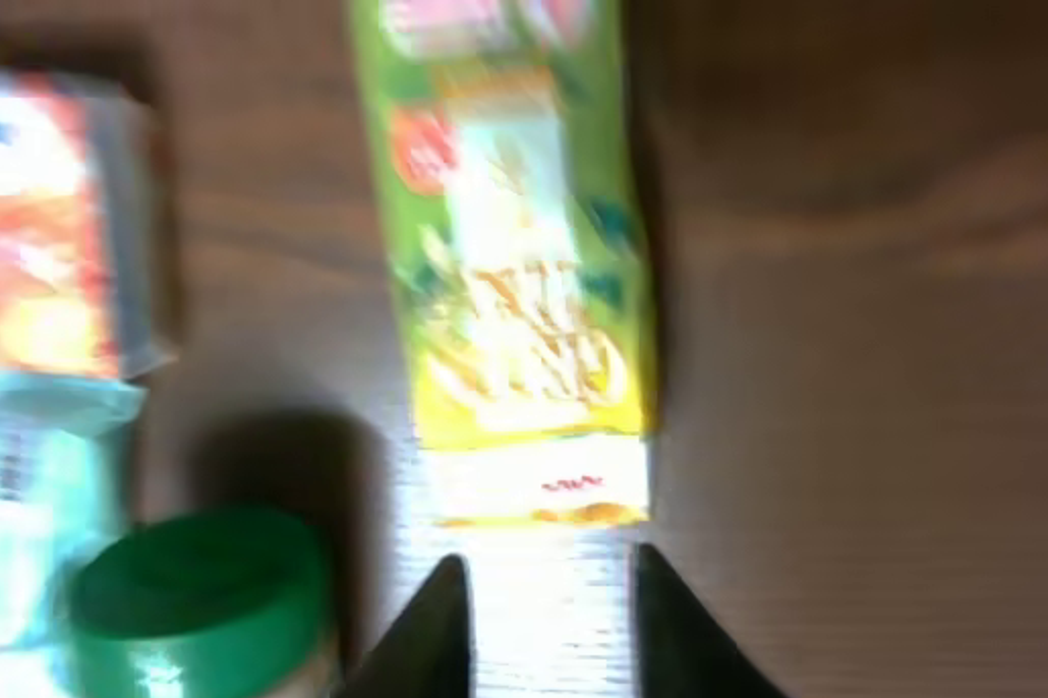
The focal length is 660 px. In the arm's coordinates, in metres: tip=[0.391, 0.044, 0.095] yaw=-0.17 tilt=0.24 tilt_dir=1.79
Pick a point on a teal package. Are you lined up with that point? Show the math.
Teal package: pixel (5, 436)
Where the gripper would land: (561, 451)
Error right in the image ≈ -0.167 m
Error up in the image ≈ -0.008 m, ignoring height (the point only appears above the landing spot because of the viewpoint)
Image right, in the arm's axes = (cos(yaw), sin(yaw)) = (cos(-0.17), sin(-0.17)) = (0.986, -0.169)
Image up, in the arm's axes = (-sin(yaw), cos(yaw)) = (0.169, 0.986)
Move = error right × image right + error up × image up = -0.167 × (0.986, -0.169) + (-0.008) × (0.169, 0.986) = (-0.166, 0.020) m
Target = tip + move = (0.391, 0.044) + (-0.166, 0.020) = (0.225, 0.064) m
Distance to move = √((-0.166)² + 0.020²) = 0.167 m
Lined up (within 0.02 m)? 0.167 ≥ 0.02, so no
